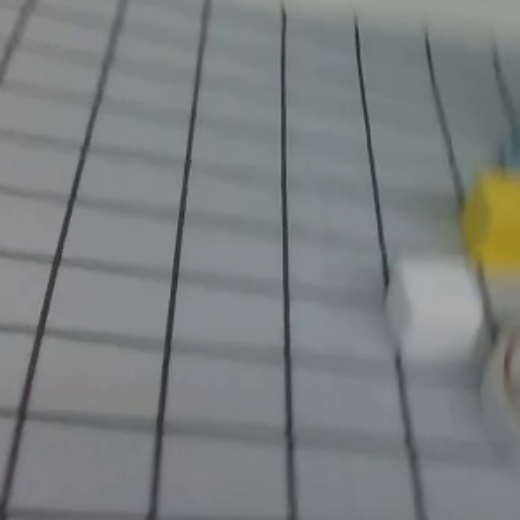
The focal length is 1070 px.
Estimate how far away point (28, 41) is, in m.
0.58
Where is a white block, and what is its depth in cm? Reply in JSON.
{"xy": [434, 306], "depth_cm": 46.2}
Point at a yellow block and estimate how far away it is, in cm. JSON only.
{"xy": [508, 222], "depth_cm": 51.4}
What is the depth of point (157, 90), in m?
0.58
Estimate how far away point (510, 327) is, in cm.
50.4
